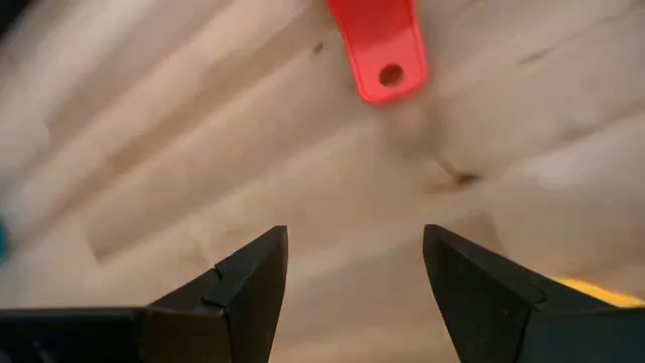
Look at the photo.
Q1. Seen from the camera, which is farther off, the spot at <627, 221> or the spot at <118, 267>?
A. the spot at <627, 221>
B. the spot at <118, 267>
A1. B. the spot at <118, 267>

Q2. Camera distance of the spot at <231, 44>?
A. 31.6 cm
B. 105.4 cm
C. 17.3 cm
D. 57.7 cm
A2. C. 17.3 cm

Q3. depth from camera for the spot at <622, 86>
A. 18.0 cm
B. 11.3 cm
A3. B. 11.3 cm

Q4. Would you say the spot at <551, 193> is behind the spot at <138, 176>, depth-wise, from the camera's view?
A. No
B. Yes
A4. A. No

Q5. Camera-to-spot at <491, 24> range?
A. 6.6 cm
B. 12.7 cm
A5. B. 12.7 cm

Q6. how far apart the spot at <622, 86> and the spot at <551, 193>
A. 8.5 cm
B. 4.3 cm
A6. B. 4.3 cm

